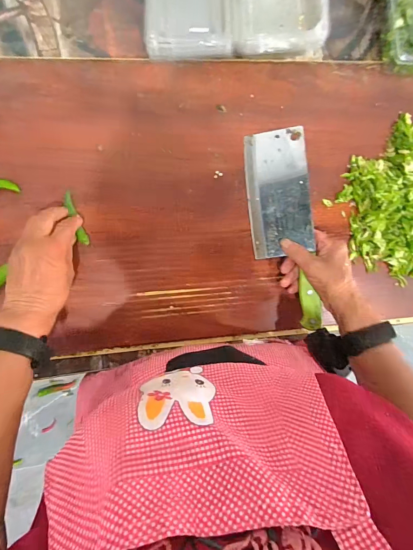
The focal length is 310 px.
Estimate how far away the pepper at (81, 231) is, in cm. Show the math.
Endpoints: (65, 193), (88, 245)
Real span ≈ 7.8 cm
Apparent span = √((88 - 65)² + (245 - 193)²) = 57 px
Depth = focal length × real span / apparent span = 310 × 7.8 / 57 = 42.4 cm
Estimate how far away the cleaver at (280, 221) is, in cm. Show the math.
Endpoints: (284, 129), (303, 328)
Real span ≈ 29.5 cm
Apparent span = √((303 - 284)² + (328 - 129)²) = 200 px
Depth = focal length × real span / apparent span = 310 × 29.5 / 200 = 45.7 cm
